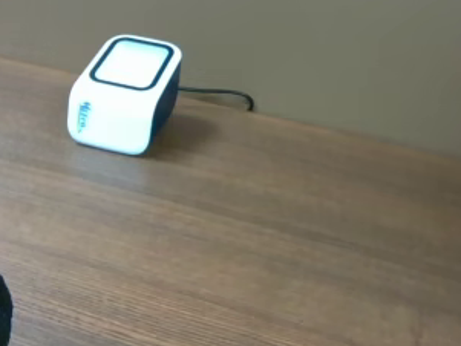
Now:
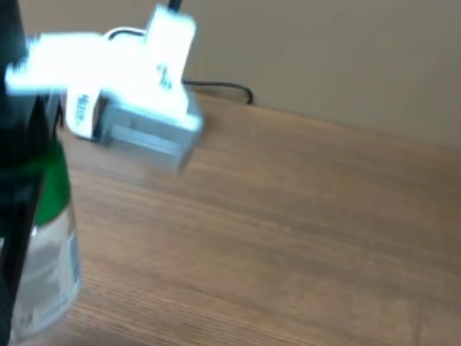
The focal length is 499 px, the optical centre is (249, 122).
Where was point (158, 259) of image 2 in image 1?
[159, 266]
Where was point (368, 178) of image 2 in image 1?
[368, 185]
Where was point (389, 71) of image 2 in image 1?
[389, 78]
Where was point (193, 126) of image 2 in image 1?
moved
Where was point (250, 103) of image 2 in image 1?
[251, 110]
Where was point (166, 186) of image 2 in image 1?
[167, 192]
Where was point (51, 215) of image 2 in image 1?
moved
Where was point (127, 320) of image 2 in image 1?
[129, 327]
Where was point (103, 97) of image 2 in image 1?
moved
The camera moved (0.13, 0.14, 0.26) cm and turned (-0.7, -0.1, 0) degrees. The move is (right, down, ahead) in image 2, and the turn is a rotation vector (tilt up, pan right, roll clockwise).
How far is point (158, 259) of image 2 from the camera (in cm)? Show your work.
Match in image 1: (159, 266)
Lens distortion: small
With the camera's turn undone = (159, 266) rotated by (0.7, 0.1, 0) degrees = (160, 259)
Shift in x = 160 - 158 = 2 px, too small to triangulate
Depth ≈ 36.8 cm
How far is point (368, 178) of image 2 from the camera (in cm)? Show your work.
Match in image 1: (368, 185)
Lens distortion: small
With the camera's turn undone = (368, 185) rotated by (0.7, 0.1, 0) degrees = (369, 179)
Shift in x = 369 - 368 = 1 px, too small to triangulate
Depth ≈ 52.2 cm
